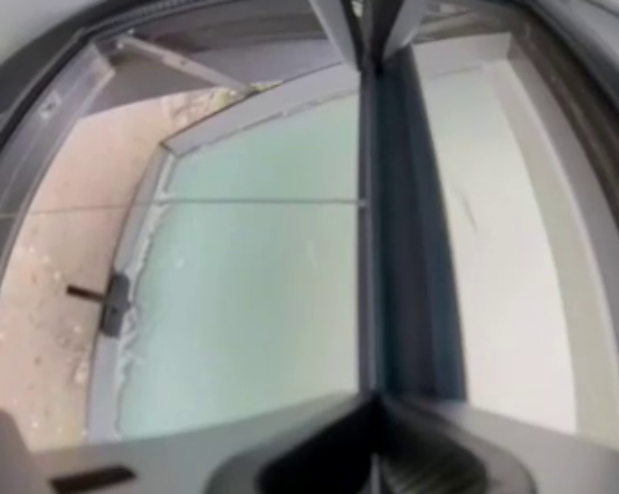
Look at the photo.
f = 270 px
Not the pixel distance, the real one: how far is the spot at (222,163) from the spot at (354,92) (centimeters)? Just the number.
29.5

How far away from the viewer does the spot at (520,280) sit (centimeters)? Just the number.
21.7

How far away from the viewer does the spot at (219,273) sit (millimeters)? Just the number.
426

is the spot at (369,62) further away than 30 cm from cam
No

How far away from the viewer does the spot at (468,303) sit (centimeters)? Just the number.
23.7

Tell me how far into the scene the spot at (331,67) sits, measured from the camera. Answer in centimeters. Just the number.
43.5

